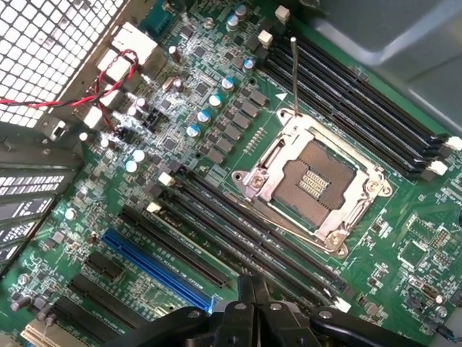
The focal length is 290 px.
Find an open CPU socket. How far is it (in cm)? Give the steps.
Position in the image: (314, 181)
Endpoints: (266, 152), (359, 220)
Size in the image = √((359 - 266)² + (220 - 152)²) = 115 px
Real size ≈ 8.4 cm
Distance = focal length × real size / size in the image = 290 × 8.4 / 115 = 21.2 cm
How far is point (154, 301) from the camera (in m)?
0.21
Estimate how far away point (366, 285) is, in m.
0.21
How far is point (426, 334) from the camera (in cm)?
21.1
